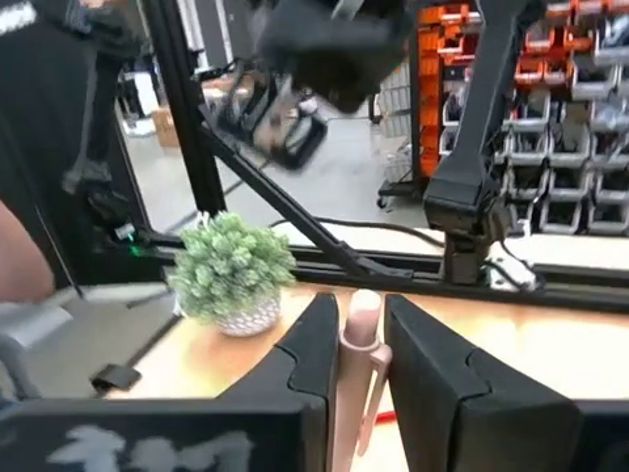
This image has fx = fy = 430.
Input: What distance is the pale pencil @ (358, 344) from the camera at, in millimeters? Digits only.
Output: 95
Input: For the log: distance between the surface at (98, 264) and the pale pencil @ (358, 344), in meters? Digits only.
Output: 2.373
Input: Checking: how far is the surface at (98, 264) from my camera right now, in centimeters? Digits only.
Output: 218.5
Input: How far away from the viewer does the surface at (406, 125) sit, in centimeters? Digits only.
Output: 246.3
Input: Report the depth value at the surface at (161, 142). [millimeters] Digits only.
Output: 4930
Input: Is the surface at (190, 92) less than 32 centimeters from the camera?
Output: No.
